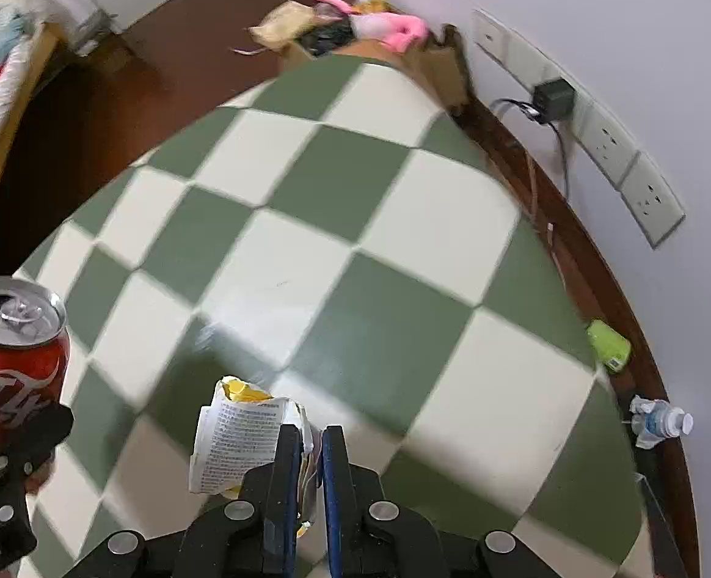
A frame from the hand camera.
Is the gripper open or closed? Closed or nearly closed
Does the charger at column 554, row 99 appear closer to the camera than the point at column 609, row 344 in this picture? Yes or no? Yes
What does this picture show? A dark gripper is at a crumpled piece of printed packaging on a checkered surface, with a red can at the left edge and wall outlets at the right.
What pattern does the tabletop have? It has a checkered pattern of green and off-white squares.
